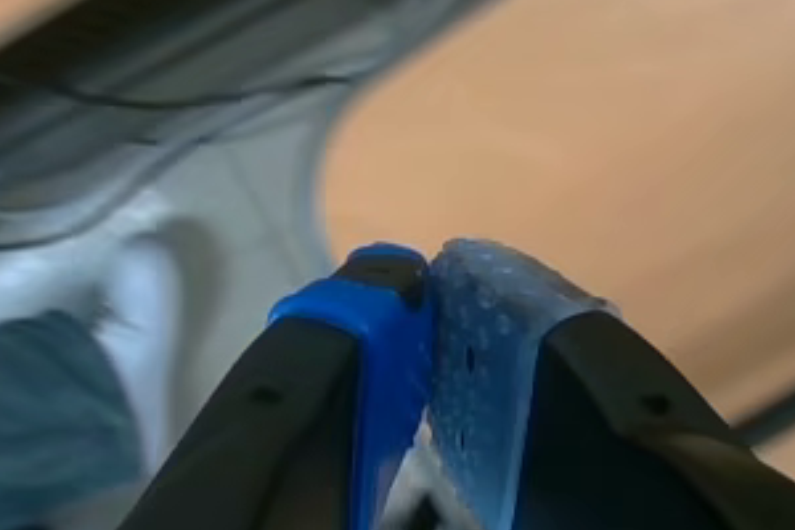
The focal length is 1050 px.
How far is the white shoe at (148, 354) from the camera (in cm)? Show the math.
True size ≈ 7.0 cm
Edges: (105, 352), (174, 356)
Size in the image = √((174 - 105)² + (356 - 352)²) = 69 px
Distance from the camera = focal length × true size / size in the image = 1050 × 7.0 / 69 = 106.5 cm
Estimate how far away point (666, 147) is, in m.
0.37
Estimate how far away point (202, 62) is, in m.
0.66
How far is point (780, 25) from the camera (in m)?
0.36
